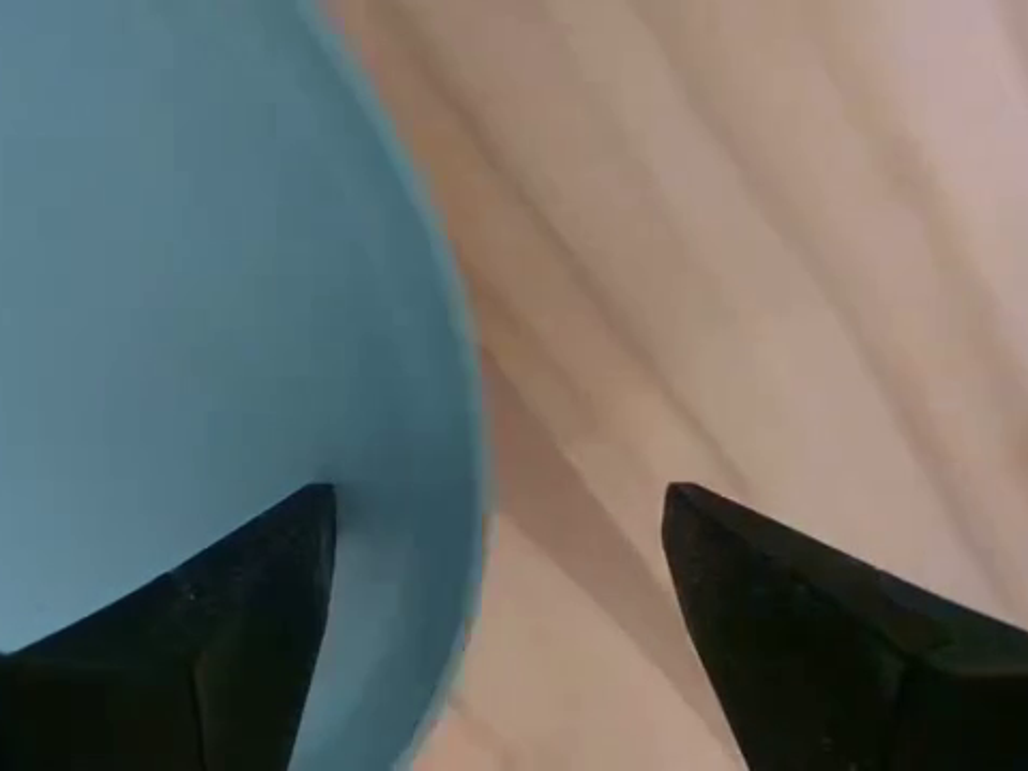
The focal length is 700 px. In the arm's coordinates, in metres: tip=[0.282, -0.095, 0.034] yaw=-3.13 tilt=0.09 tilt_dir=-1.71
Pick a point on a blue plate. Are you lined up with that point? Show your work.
Blue plate: pixel (116, 328)
Where the gripper would land: (492, 424)
Error right in the picture ≈ -0.070 m
Error up in the picture ≈ 0.025 m
Picture right, in the arm's axes = (cos(yaw), sin(yaw)) = (cos(-3.13), sin(-3.13)) = (-1.000, -0.012)
Picture up, in the arm's axes = (-sin(yaw), cos(yaw)) = (0.012, -1.000)
Move = error right · picture right + error up · picture up = -0.070 · (-1.000, -0.012) + 0.025 · (0.012, -1.000) = (0.070, -0.024) m
New position = tip + move = (0.282, -0.095) + (0.070, -0.024) = (0.352, -0.119) m
Distance to move = √(0.070² + (-0.024)²) = 0.074 m
Lined up (within 0.02 m)? 0.074 ≥ 0.02, so no
